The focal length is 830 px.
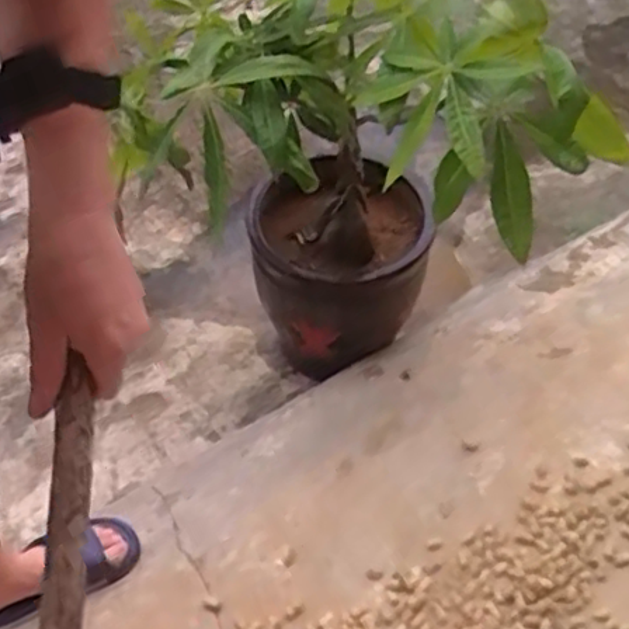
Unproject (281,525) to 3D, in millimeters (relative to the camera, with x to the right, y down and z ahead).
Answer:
(-52, 331, 1318)

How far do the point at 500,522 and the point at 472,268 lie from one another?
63.6 centimetres

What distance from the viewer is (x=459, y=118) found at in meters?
1.032

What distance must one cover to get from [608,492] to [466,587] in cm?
29.8

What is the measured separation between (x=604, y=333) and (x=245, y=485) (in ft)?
2.340

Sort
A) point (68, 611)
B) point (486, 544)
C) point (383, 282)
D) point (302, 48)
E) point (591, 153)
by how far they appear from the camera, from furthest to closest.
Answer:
point (383, 282)
point (486, 544)
point (302, 48)
point (591, 153)
point (68, 611)

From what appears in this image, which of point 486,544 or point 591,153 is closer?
point 591,153

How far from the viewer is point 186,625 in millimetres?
1227

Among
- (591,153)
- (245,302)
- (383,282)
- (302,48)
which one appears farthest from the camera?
(245,302)

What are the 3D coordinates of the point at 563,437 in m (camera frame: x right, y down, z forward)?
(0.426, 0.210, 1.458)

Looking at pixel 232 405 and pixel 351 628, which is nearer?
pixel 351 628

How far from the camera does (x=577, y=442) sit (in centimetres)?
144.4

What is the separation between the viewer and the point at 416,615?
122.4cm

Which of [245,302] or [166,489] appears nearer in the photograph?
[166,489]

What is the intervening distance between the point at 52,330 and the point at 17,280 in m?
1.418

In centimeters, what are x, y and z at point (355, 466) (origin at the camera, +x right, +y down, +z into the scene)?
(6.9, 25.7, 142.1)

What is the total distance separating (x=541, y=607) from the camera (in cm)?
126.7

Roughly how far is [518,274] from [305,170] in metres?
0.730

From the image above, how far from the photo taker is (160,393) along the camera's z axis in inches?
64.18

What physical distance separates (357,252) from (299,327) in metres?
0.178

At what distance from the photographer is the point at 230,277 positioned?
5.978 ft

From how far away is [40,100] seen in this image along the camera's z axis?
0.488 metres

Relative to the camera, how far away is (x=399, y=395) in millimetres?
1506
